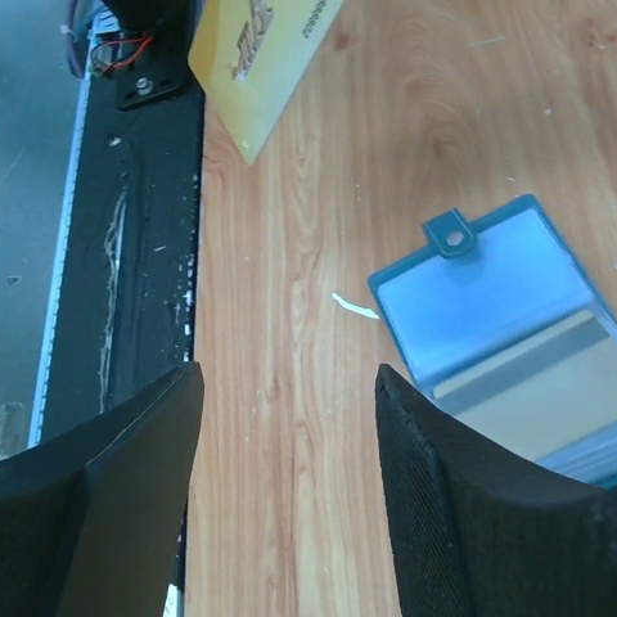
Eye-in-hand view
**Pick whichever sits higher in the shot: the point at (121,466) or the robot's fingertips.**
the robot's fingertips

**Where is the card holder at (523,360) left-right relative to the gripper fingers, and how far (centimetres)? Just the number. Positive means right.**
11.2

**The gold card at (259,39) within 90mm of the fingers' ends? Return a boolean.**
false

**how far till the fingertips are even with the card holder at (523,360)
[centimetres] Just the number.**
7.3

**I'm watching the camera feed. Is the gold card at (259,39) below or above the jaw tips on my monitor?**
above

